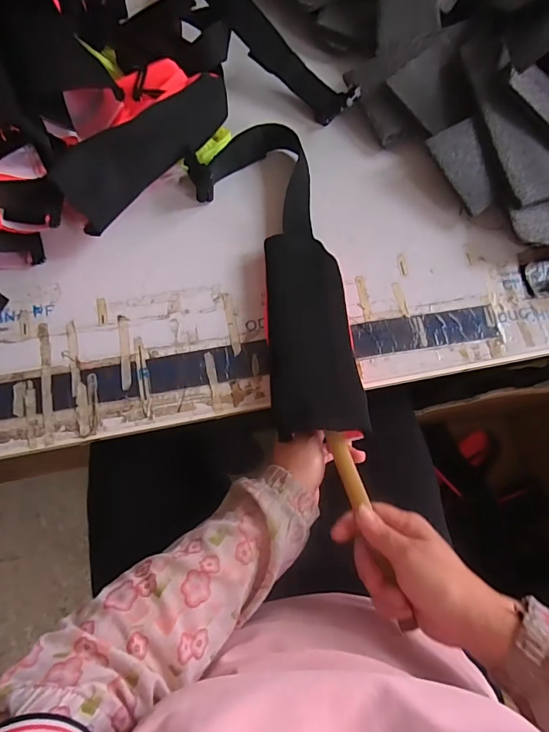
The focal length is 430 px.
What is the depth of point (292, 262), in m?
0.446
